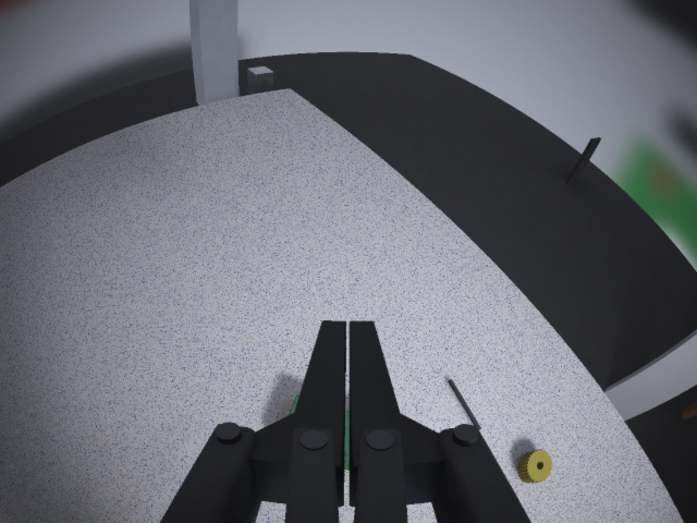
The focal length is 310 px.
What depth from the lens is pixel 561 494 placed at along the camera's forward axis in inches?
9.86

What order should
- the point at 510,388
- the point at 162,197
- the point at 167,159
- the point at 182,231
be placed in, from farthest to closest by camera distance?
the point at 167,159 > the point at 162,197 > the point at 182,231 > the point at 510,388

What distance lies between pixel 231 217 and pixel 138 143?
1.424ft

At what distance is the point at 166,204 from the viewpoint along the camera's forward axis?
488 millimetres

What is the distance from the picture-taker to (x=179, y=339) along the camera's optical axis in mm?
339

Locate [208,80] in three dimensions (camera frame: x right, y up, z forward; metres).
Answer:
(-1.067, 1.383, 1.877)

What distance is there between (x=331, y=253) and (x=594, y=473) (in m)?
0.538

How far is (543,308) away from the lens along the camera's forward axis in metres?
1.372

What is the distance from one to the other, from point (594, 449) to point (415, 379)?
0.320 m

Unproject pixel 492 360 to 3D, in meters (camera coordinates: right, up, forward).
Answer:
(0.201, -0.137, 0.378)

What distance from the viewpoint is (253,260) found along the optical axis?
0.435m

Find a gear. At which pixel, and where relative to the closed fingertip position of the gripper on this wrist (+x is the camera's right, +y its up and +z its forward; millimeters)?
(535, 466), offset (227, -222, 160)

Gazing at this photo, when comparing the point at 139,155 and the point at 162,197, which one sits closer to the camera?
the point at 162,197

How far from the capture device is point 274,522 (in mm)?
225

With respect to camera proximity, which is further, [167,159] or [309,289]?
[167,159]

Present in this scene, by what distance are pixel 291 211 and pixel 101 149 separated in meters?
0.609

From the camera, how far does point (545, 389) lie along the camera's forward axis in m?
0.353

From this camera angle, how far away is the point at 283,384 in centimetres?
32.8
